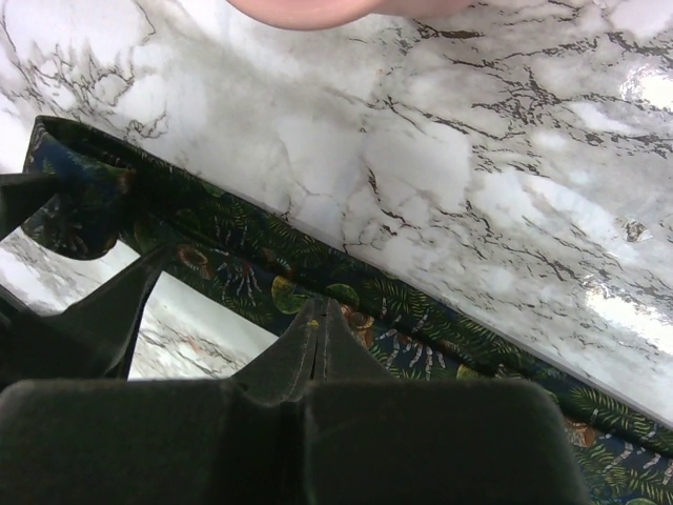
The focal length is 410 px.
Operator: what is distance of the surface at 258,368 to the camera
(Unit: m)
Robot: 0.086 metres
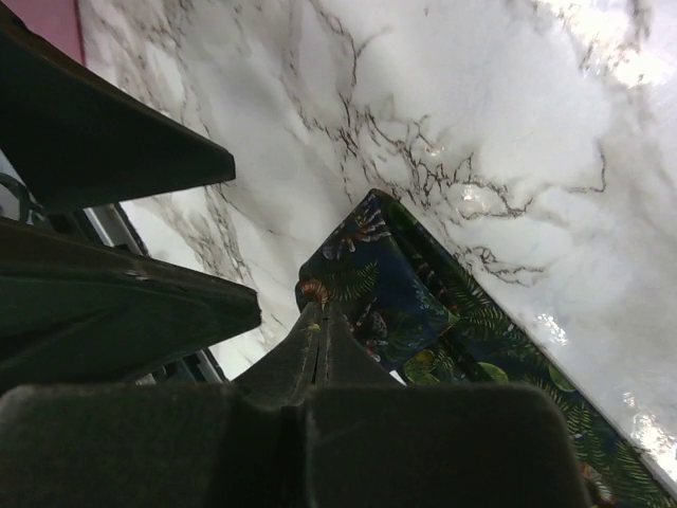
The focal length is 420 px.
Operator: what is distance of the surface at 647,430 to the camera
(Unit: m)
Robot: 0.154 metres
